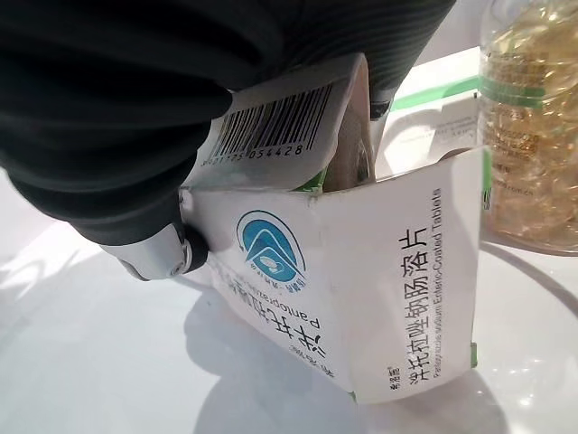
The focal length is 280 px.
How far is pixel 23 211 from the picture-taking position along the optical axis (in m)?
0.28
